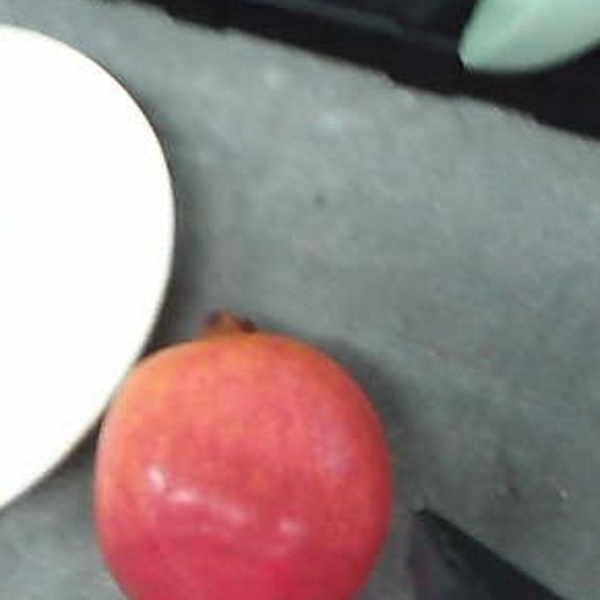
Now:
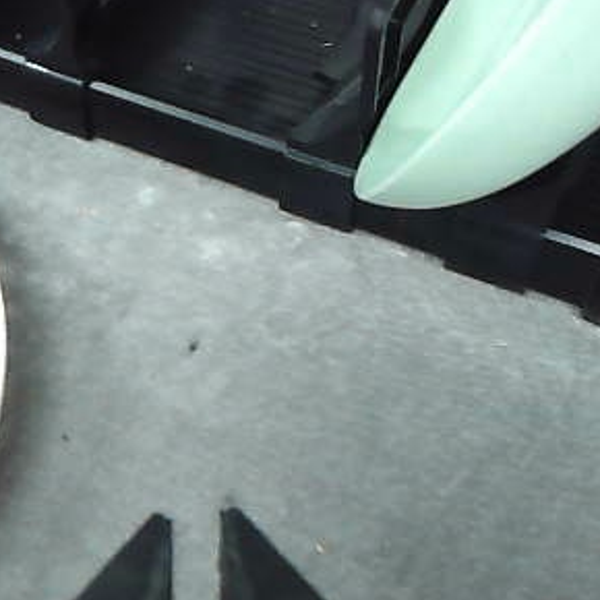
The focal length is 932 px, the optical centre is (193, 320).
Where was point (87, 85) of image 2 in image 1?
out of view
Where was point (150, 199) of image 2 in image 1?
[276, 79]
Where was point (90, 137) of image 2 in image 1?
[222, 28]
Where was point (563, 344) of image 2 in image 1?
out of view
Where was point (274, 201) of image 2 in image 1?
[385, 74]
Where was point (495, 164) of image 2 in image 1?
[577, 22]
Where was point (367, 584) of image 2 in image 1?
[472, 378]
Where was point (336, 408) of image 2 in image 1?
[443, 244]
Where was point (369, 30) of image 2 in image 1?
out of view
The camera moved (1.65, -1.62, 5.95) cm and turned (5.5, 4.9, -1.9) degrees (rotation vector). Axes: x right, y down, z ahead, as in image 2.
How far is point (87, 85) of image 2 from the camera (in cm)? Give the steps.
Same point in image 1: out of view, so can't triangulate
Depth by eye ≈ 29.0 cm
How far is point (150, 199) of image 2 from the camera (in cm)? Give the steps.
Same point in image 1: (276, 79)
Lens distortion: small
With the camera's turn undone = (276, 79) rotated by (-5.5, -4.9, 1.9) degrees = (201, 175)
Disparity in x = 201 - 150 = 51 px
Pixels from centre = 201 - 193 = 8 px
Depth = (focal length · move right - pixels from centre · move ahead) / disparity = (932 · 1.65 - 8 · 5.95) / 51 = (1537.8 - 47.6) / 51 = 1490.2 / 51 = 29.2 cm
